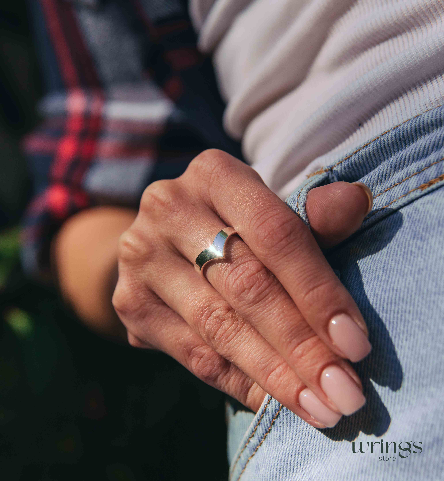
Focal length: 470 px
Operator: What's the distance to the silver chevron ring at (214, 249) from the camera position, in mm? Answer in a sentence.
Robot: In camera coordinates, the silver chevron ring at (214, 249) has a depth of 161mm.
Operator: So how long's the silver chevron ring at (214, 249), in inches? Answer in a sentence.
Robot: Along its longest axis, the silver chevron ring at (214, 249) measures 0.7in.
